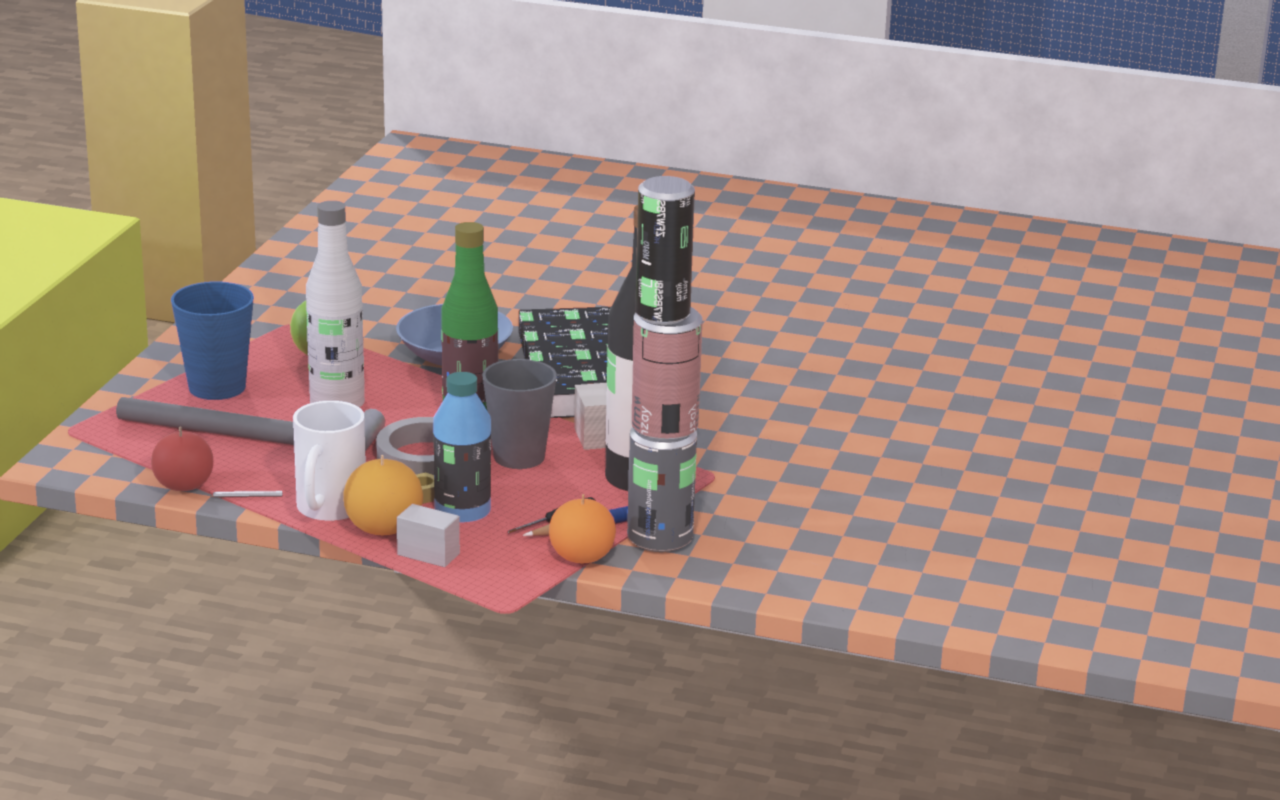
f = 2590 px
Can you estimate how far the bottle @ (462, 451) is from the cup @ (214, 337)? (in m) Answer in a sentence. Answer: I'd say 0.38 meters.
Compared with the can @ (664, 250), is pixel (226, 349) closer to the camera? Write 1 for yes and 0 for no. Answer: 0
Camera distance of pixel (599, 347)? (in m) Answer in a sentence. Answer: The camera is 2.91 meters from pixel (599, 347).
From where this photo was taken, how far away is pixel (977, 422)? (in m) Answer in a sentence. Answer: I'd say 2.84 meters.
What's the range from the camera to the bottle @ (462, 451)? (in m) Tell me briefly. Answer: Close to 2.57 meters.
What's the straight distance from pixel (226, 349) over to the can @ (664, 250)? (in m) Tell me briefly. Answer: Somewhere around 0.61 meters.
